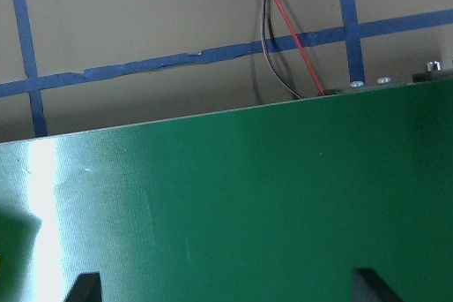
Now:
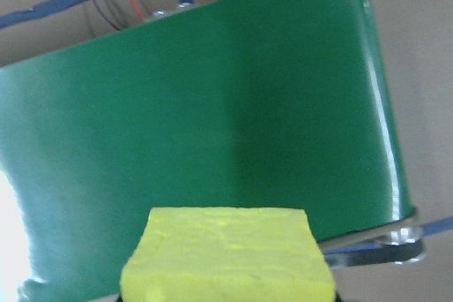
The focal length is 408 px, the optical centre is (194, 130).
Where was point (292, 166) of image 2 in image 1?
out of view
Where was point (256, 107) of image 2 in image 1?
[445, 193]
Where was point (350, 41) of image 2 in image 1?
out of view
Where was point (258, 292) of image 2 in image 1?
out of view
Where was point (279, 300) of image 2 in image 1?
out of view
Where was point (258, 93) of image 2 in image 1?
[450, 179]
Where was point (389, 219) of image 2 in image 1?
out of view
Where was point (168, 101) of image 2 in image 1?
[354, 173]
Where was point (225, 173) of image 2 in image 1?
[400, 255]
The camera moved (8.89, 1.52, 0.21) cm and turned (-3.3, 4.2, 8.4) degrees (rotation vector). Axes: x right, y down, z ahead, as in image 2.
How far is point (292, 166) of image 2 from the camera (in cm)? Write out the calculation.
Match in image 1: out of view, so can't triangulate
Depth by eye ≈ 23.7 cm
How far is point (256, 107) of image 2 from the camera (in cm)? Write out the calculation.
Match in image 1: (445, 193)
Lens distortion: small
With the camera's turn undone = (445, 193) rotated by (3.3, -4.2, -8.4) degrees = (409, 134)
Disparity in x = 409 - 256 = 153 px
Pixels from centre = 409 - 194 = 215 px
Depth = (focal length * move right - pixels from centre * move ahead) / disparity = (408 * 8.89 - 215 * 0.21) / 153 = (3627.12 - 45.15) / 153 = 3581.97 / 153 = 23.4 cm
